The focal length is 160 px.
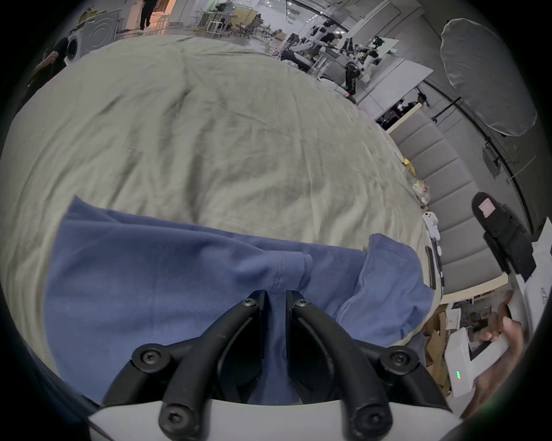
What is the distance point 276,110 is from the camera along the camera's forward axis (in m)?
0.26

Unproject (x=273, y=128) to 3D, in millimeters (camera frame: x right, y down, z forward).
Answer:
(-5, -144, 228)

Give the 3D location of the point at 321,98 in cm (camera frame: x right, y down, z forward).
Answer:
(16.1, -43.4, 46.0)

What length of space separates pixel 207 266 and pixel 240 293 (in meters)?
0.03

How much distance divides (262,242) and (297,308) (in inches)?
2.63

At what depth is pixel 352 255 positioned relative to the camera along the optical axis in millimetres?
178

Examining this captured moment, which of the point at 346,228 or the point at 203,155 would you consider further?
the point at 346,228

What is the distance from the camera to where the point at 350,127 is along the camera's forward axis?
17.56 inches

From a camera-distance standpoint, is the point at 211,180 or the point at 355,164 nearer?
the point at 211,180

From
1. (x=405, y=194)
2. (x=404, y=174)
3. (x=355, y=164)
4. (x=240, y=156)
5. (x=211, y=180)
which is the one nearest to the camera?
(x=211, y=180)

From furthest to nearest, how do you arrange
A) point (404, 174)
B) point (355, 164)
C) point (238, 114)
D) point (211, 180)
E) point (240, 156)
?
1. point (404, 174)
2. point (355, 164)
3. point (238, 114)
4. point (240, 156)
5. point (211, 180)

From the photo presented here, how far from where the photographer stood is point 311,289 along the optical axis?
14.0 centimetres

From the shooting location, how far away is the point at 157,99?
147 mm

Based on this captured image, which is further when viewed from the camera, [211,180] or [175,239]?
[211,180]

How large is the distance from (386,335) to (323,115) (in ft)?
1.59

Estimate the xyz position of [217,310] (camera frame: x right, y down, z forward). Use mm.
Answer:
(-41, 62, 99)

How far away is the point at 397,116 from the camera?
2.44 m

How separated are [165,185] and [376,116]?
3.06 meters

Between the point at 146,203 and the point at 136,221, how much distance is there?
2.1 cm

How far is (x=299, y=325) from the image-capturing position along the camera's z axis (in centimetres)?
7.3

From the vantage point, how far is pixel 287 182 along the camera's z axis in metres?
0.19

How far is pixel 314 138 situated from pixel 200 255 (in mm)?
275

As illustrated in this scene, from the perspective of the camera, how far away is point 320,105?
16.04 inches
